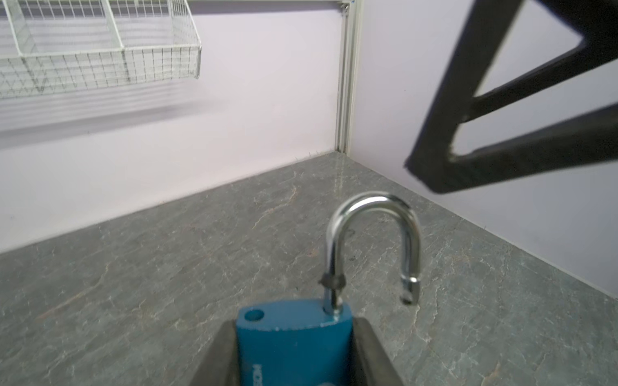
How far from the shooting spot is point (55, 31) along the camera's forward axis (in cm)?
40.6

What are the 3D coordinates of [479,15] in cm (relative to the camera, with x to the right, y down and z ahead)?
(3.9, -3.8, 6.4)

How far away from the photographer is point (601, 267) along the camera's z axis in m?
0.457

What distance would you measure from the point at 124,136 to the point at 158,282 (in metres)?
0.305

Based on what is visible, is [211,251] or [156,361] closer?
[156,361]

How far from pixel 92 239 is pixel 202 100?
0.342 metres

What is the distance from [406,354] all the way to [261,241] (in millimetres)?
274

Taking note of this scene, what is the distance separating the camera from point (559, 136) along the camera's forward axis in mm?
70

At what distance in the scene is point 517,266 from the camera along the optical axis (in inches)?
18.67

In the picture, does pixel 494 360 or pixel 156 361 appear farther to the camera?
pixel 494 360

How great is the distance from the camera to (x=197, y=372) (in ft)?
0.227

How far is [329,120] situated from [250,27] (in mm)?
344

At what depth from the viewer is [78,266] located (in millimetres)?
439

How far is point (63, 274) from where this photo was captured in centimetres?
42.5

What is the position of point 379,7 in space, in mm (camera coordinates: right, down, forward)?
(168, -420, 659)

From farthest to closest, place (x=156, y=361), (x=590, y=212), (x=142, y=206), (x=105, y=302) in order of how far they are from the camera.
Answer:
1. (x=142, y=206)
2. (x=590, y=212)
3. (x=105, y=302)
4. (x=156, y=361)

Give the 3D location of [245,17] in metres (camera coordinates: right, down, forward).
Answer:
(-0.141, -0.363, 0.583)

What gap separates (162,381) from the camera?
1.010 ft

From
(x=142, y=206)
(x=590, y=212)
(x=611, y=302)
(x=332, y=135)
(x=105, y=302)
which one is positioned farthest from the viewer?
(x=332, y=135)

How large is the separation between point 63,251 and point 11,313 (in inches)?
4.64

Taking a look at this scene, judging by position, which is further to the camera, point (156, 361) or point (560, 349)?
point (560, 349)

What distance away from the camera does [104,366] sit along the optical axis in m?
0.317

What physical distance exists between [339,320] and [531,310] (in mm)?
447
